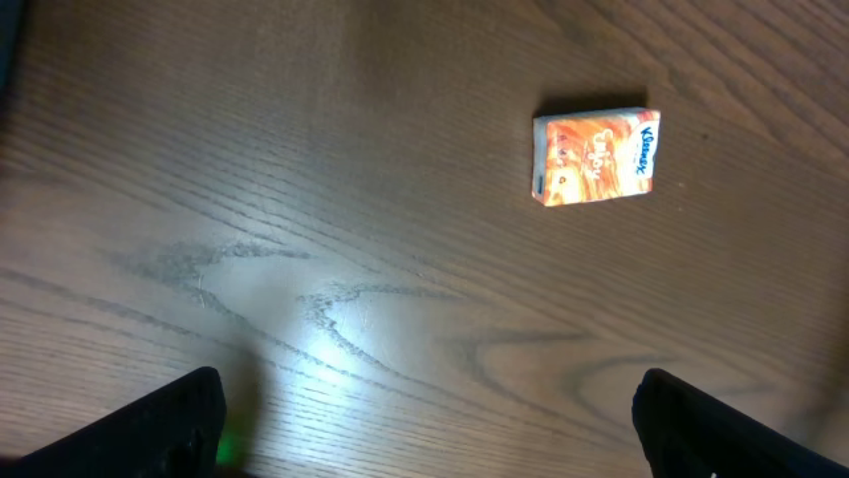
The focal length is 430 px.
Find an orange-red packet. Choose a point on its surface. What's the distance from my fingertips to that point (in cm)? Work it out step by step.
Where the fingertips would meet: pixel (423, 392), depth ≈ 9.5 cm
Orange-red packet: pixel (593, 146), depth ≈ 25.7 cm
Forward = object depth − fingertip depth = 25.7 − 9.5 = 16.2 cm
Right of the fingertips ≈ 10.0 cm
Down from the fingertips ≈ -9.0 cm
Straight-line distance = √(forward² + right² + down²) = √(16.2² + 10.0² + (-9.0)²) = 21.1 cm
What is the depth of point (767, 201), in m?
0.321
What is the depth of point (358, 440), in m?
0.329
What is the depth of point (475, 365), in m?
0.325
